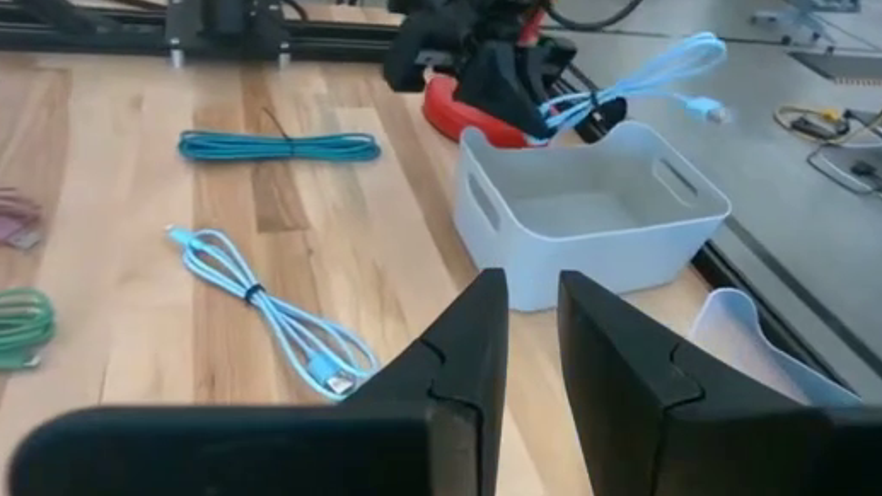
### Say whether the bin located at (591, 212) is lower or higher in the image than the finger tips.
higher

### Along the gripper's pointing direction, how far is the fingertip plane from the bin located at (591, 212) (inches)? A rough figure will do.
15

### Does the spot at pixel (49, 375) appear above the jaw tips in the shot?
no

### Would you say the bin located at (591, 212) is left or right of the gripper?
right

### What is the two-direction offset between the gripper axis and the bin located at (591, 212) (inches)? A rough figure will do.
right by 4, then down by 6

